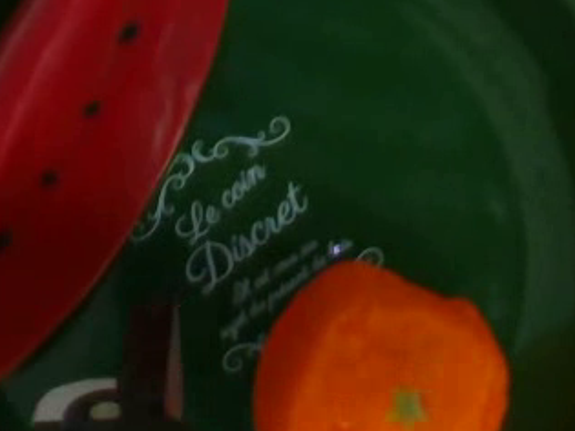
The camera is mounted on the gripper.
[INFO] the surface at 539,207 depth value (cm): 29.2
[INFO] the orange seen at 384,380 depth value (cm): 25.2
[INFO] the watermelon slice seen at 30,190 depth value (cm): 24.3
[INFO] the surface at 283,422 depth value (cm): 25.5
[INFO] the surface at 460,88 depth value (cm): 29.4
